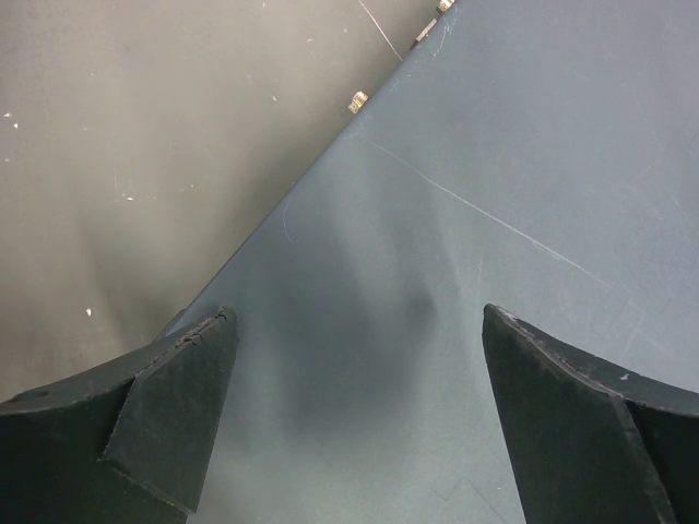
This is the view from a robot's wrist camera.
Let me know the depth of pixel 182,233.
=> 192 millimetres
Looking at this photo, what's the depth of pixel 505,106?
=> 180 millimetres
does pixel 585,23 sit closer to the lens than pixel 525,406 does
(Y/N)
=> N
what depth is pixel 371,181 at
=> 166 millimetres
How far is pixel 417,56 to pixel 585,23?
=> 85 millimetres
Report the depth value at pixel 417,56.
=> 172 millimetres
